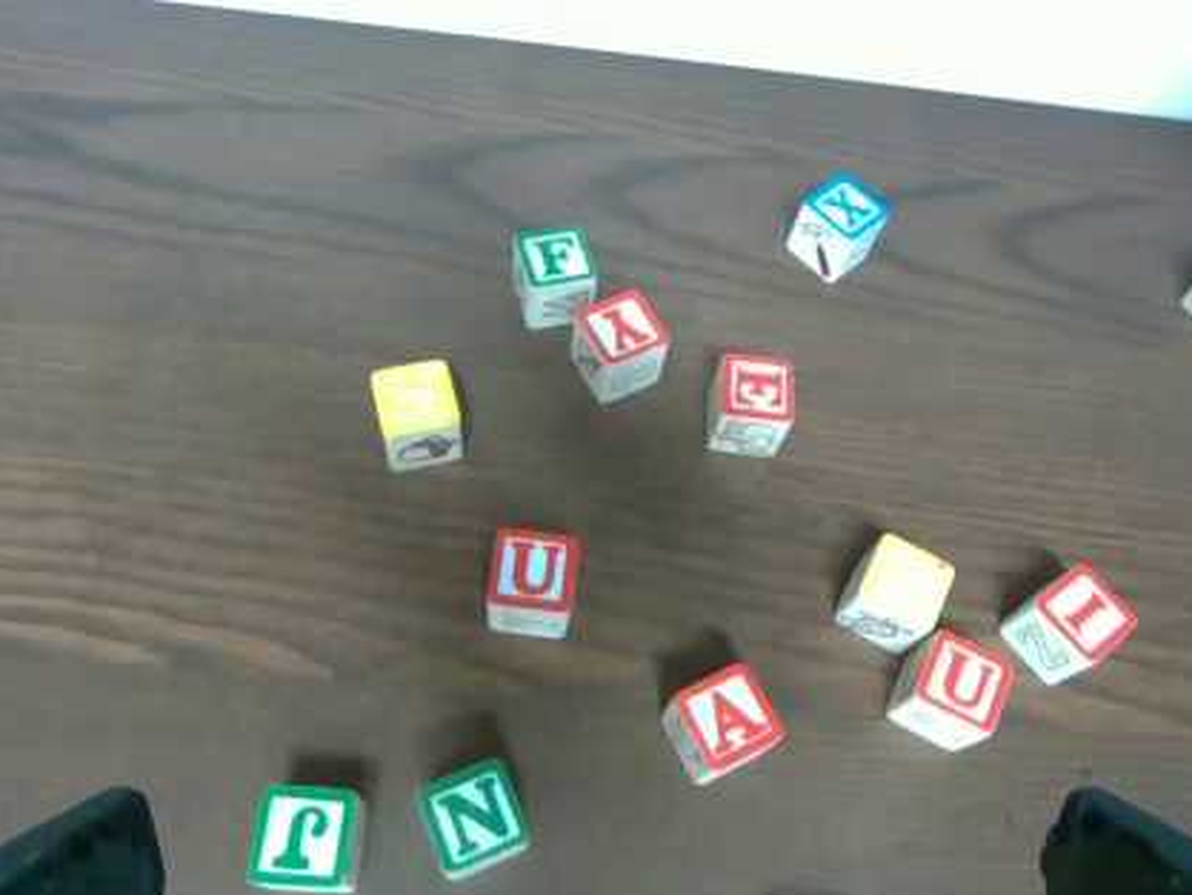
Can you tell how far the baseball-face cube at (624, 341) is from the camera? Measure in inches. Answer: 15.0 in
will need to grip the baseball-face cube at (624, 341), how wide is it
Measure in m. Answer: 0.041 m
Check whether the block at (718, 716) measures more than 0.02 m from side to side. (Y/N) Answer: Y
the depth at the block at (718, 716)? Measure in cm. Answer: 31.9 cm
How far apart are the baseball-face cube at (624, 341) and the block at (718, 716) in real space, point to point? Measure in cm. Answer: 15.6 cm
